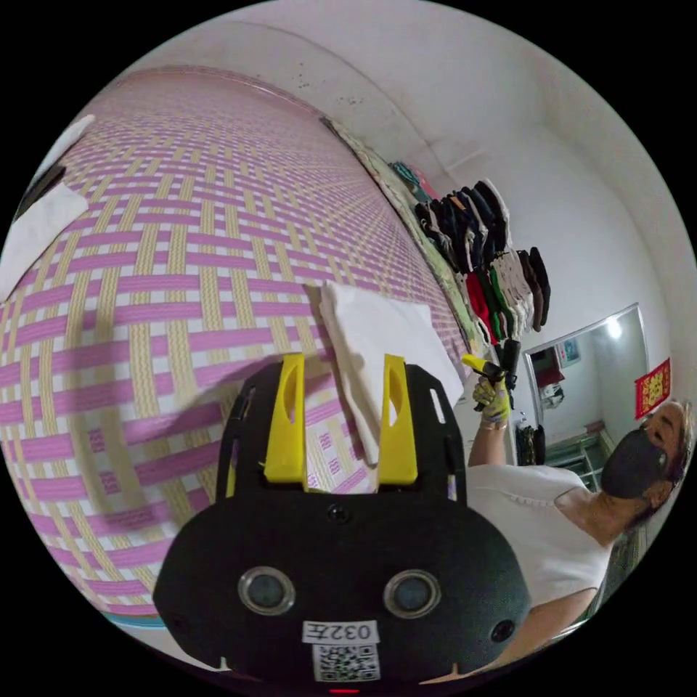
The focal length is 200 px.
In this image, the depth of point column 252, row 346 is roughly 14.6 centimeters.
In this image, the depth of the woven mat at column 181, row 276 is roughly 11.5 centimeters.
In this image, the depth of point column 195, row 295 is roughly 12.1 centimeters.
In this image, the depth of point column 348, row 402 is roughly 19.5 centimeters.
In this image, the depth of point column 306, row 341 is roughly 18.7 centimeters.
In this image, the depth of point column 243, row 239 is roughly 16.7 centimeters.
